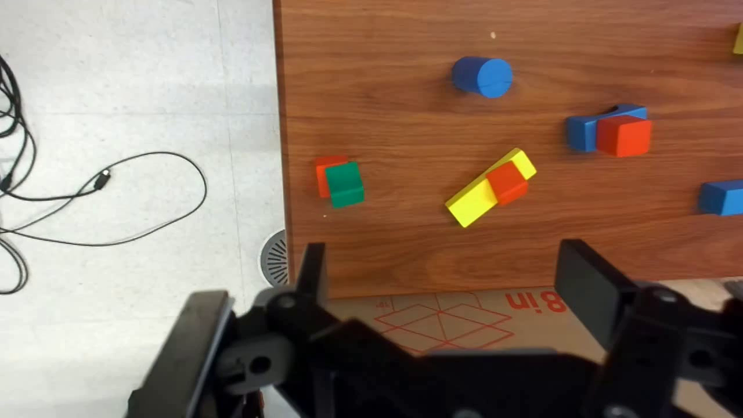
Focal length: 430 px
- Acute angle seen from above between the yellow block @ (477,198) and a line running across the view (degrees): 40
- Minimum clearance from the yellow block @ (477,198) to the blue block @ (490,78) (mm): 76
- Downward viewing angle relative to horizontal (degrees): 67
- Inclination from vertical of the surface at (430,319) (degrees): 18
